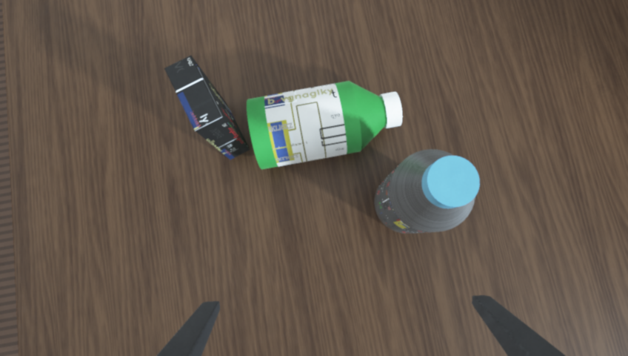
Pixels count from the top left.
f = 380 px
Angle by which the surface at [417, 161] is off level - 60 deg
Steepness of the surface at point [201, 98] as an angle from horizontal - 0 deg
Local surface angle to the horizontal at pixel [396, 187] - 60 deg
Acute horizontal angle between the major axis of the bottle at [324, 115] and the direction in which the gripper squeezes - 9 deg
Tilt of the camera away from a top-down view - 9 deg
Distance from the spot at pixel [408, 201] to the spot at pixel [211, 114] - 6 in
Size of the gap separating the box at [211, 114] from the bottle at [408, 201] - 5 in
